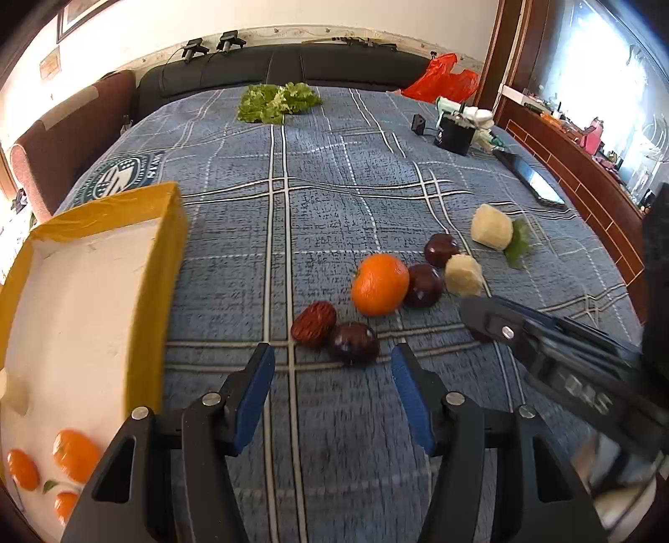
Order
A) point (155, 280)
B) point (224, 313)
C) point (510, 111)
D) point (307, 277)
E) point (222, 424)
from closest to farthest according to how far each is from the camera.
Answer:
point (222, 424)
point (155, 280)
point (224, 313)
point (307, 277)
point (510, 111)

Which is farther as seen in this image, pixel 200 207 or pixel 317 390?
pixel 200 207

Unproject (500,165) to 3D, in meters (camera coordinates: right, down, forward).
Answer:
(0.280, -0.193, 0.331)

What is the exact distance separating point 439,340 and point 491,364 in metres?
0.044

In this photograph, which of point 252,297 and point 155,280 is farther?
point 252,297

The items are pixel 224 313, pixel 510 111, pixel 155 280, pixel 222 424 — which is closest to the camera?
pixel 222 424

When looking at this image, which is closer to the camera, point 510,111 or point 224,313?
point 224,313

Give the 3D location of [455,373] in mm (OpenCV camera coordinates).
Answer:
(76, 58, 140)

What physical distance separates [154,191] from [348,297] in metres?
0.179

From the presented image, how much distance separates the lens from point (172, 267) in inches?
5.84

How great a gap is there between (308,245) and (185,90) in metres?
1.429

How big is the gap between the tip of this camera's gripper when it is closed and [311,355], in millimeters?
18

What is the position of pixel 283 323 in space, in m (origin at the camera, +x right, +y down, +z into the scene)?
(-0.030, 0.026, 0.152)

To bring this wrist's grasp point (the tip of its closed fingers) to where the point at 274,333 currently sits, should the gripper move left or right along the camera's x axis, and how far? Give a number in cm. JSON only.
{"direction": "left", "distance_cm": 3.5}

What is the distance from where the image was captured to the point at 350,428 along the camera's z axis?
0.388 ft

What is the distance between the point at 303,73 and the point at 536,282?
1.359 metres

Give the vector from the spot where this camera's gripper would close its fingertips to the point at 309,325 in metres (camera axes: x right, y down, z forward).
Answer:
(-0.012, -0.011, 0.005)

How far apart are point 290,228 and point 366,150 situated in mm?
136

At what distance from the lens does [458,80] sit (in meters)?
0.743

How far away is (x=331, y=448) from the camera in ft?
0.365

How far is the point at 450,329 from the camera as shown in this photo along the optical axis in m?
0.158

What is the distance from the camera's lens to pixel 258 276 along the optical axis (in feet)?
0.557

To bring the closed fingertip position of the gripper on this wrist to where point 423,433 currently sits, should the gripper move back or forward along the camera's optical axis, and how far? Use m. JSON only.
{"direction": "back", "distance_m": 0.067}

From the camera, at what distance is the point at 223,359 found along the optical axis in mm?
134

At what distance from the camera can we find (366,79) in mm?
1036

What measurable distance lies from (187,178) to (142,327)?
195mm

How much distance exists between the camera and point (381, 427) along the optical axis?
12.0cm
